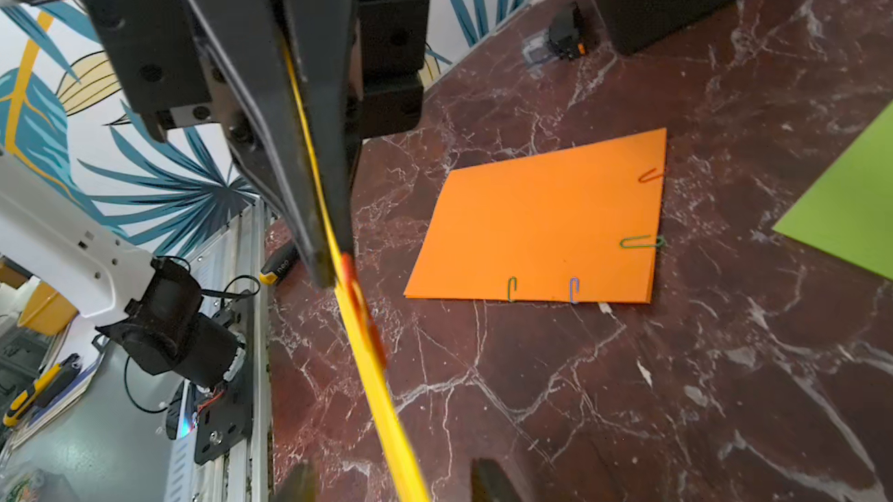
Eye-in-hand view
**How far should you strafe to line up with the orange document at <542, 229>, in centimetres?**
Right by 12.4 cm.

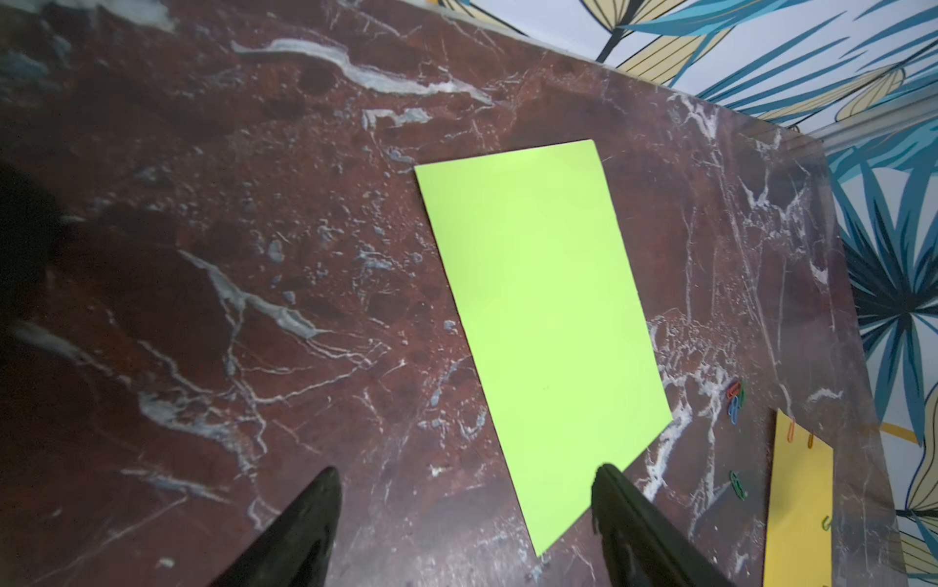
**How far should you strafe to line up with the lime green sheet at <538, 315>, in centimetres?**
Right by 4.3 cm.

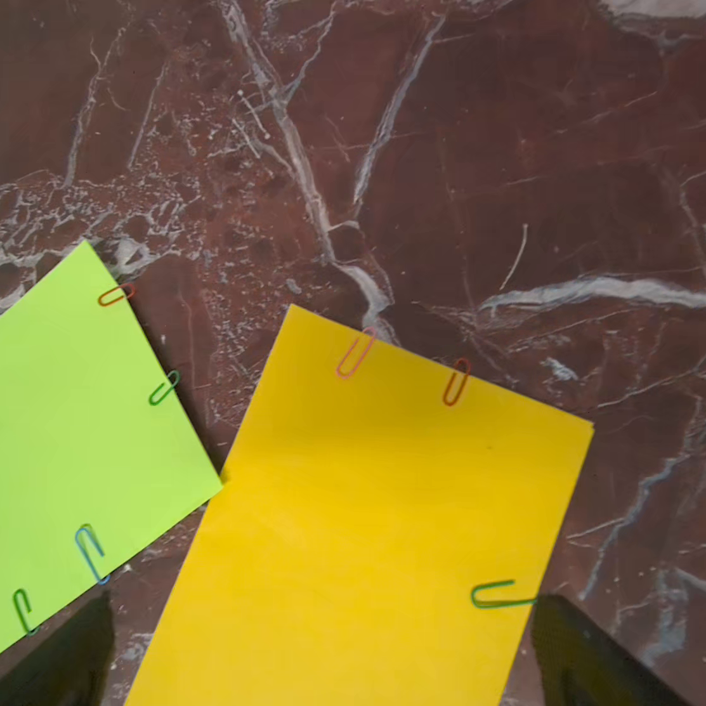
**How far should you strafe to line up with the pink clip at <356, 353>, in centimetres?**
Right by 1.5 cm.

